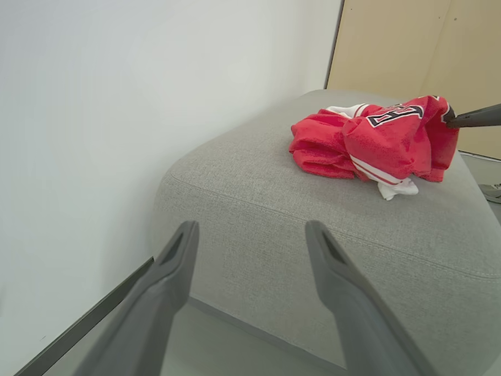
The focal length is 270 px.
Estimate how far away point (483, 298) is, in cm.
29.0
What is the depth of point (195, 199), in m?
0.396
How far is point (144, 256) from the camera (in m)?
0.612
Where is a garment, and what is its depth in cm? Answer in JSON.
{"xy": [381, 143], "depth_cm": 31.5}
